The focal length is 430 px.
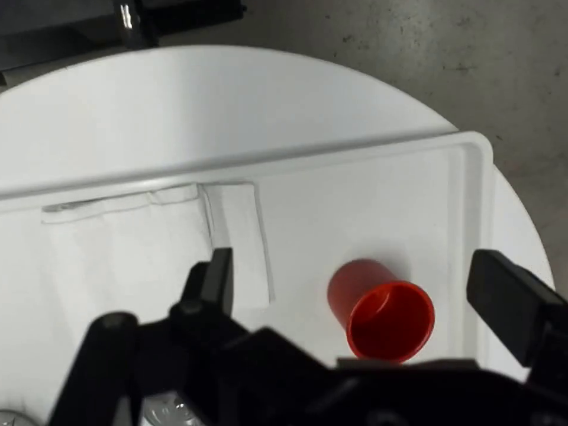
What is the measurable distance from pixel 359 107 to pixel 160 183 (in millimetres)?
215

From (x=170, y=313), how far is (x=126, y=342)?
16 millimetres

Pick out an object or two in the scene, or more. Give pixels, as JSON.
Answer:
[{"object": "pot", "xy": [0, 419]}, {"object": "lid", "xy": [169, 411]}]

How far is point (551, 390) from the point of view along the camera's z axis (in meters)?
0.083

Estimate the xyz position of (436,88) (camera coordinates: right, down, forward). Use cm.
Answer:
(42.9, -35.2, 124.4)

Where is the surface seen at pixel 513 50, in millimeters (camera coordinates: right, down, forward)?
(649, -461, 1260)

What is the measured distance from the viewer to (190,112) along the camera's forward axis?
0.418 meters

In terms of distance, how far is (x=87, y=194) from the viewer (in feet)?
1.329

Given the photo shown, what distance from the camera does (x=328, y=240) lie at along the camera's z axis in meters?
0.479

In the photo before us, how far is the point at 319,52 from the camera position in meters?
1.159

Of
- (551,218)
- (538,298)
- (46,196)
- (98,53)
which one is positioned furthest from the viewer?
(551,218)

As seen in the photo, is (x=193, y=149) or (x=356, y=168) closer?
(x=193, y=149)

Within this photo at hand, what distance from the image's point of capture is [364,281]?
1.446 feet

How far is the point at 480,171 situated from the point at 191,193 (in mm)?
305

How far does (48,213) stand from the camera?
1.313 ft

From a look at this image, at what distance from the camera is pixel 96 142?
40.8cm

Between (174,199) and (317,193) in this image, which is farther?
(317,193)

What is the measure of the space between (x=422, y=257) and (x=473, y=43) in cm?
96.5
